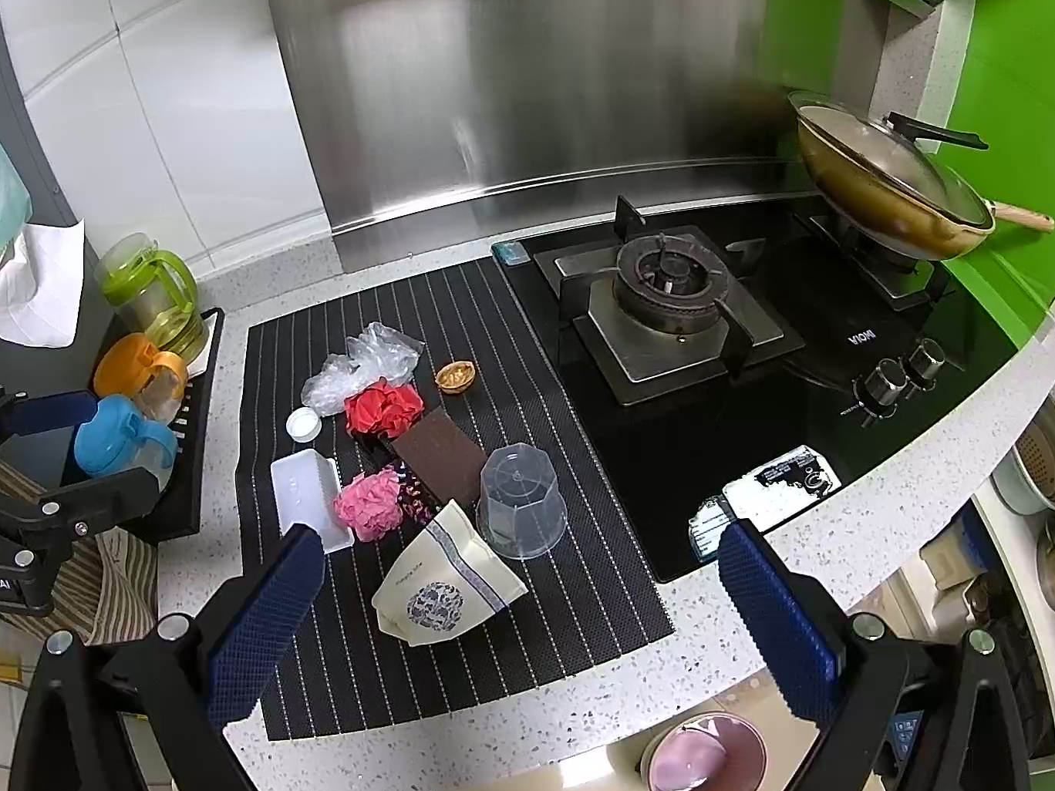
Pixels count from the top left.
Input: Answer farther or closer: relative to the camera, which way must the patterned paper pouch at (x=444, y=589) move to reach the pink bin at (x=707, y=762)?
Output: farther
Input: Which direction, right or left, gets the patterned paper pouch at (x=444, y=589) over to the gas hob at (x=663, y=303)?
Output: right
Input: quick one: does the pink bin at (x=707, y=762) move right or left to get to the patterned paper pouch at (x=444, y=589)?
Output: left
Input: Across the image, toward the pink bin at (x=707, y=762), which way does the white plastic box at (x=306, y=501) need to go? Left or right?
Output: right
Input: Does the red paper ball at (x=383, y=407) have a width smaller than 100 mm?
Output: yep
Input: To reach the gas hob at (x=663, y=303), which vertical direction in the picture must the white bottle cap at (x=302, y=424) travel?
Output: up
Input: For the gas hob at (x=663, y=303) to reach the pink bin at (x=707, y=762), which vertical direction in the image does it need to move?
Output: down
